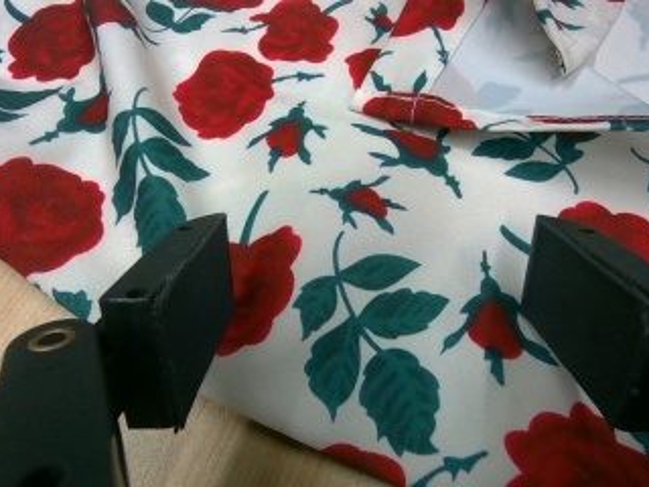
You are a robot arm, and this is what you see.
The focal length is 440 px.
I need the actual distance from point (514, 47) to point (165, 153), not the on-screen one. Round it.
11 centimetres
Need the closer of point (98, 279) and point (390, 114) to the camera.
Point (98, 279)
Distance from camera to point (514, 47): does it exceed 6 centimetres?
Yes
